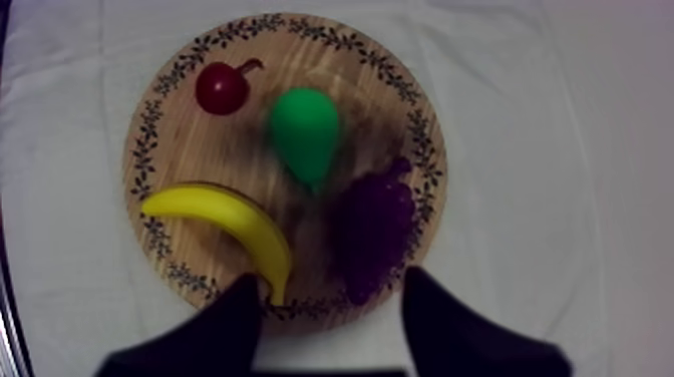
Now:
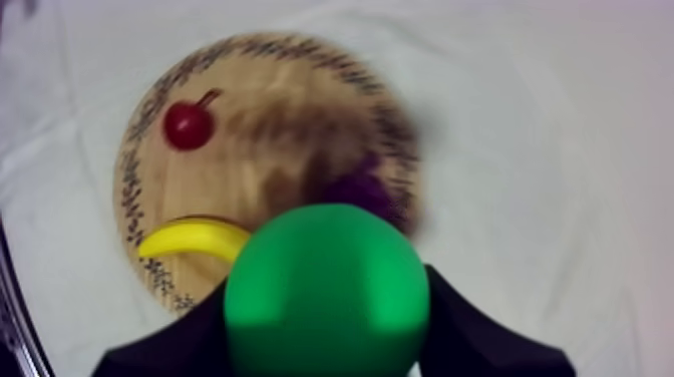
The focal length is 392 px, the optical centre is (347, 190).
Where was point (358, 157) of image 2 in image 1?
[386, 160]
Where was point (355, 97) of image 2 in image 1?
[395, 100]
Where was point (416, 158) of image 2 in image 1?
[441, 173]
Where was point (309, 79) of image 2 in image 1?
[353, 72]
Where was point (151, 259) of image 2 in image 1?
[153, 217]
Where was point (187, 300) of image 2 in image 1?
[182, 269]
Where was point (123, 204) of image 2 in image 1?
[135, 153]
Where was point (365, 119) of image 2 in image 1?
[400, 124]
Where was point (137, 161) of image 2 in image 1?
[160, 114]
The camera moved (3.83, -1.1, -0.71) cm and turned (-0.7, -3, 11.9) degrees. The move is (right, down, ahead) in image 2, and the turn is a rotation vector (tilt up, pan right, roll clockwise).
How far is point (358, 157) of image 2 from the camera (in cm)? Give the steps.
In image 1: (386, 160)
Lens distortion: small
With the camera's turn undone = (386, 160) rotated by (0.7, 3, -11.9) degrees = (399, 145)
Disparity in x = 399 - 358 = 41 px
Pixels from centre = 399 - 347 = 52 px
Depth = (focal length · move right - pixels from centre · move ahead) / disparity = (392 · 3.83 - 52 · (-0.71)) / 41 = (1501.36 - (-36.92)) / 41 = 1538.28 / 41 = 37.5 cm
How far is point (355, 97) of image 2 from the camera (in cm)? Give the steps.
In image 1: (395, 100)
Lens distortion: small
With the camera's turn undone = (395, 100) rotated by (0.7, 3, -11.9) degrees = (396, 84)
Disparity in x = 396 - 355 = 41 px
Pixels from centre = 396 - 347 = 49 px
Depth = (focal length · move right - pixels from centre · move ahead) / disparity = (392 · 3.83 - 49 · (-0.71)) / 41 = (1501.36 - (-34.79)) / 41 = 1536.15 / 41 = 37.5 cm
